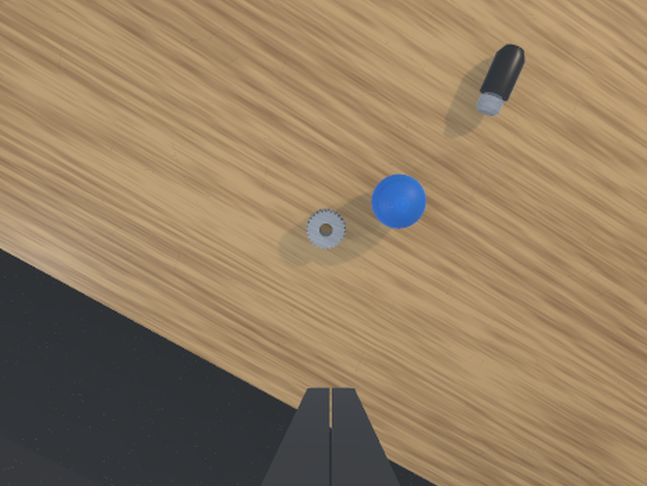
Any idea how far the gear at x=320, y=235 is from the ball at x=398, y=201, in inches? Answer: 2.8 inches.
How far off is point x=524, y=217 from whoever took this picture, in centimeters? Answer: 36.9 centimeters.
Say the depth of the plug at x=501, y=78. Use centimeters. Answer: 32.8 centimeters.
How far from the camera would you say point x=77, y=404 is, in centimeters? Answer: 74.2 centimeters.
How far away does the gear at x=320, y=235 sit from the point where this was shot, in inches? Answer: 14.2 inches.
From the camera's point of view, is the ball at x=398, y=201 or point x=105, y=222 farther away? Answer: Point x=105, y=222.
